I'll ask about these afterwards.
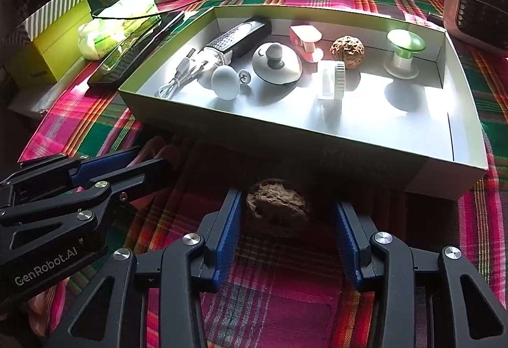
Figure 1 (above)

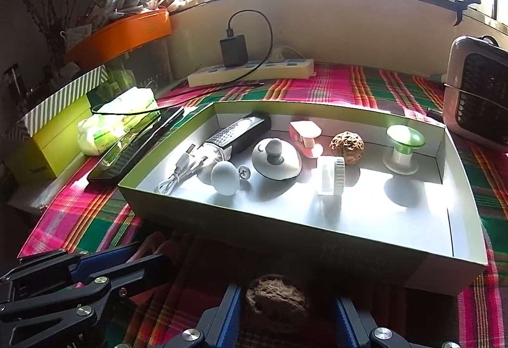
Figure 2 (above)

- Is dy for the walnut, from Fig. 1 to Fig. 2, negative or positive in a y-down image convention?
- Positive
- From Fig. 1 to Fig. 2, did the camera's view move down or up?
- Up
